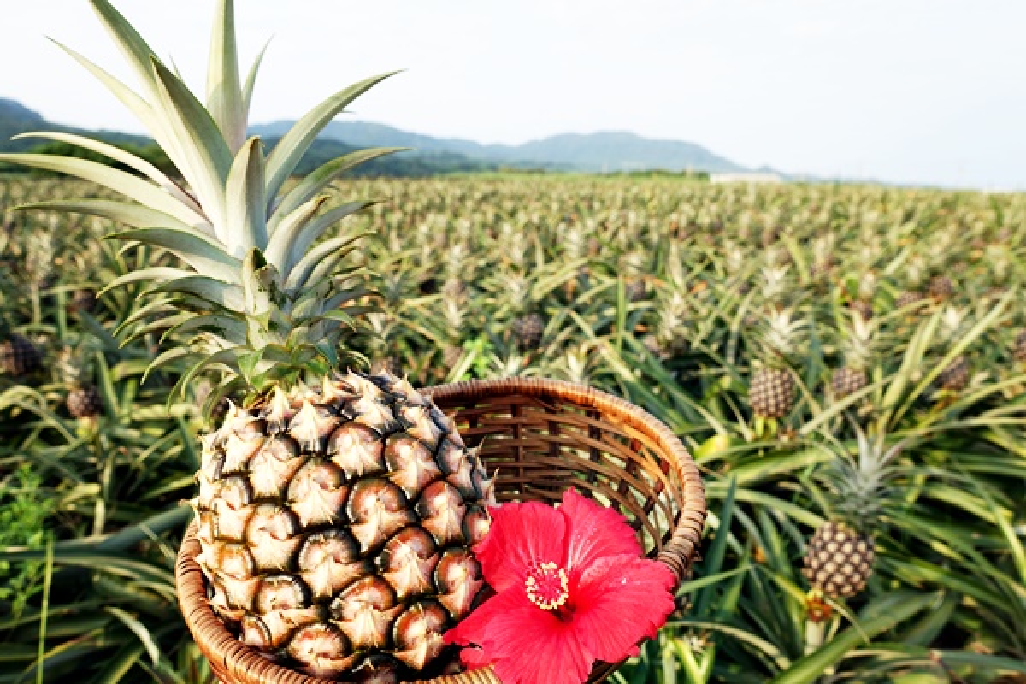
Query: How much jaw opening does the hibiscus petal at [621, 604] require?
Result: 48 millimeters
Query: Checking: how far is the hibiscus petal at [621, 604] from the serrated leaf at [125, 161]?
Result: 327 millimeters
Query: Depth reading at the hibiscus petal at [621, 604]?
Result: 298 millimeters
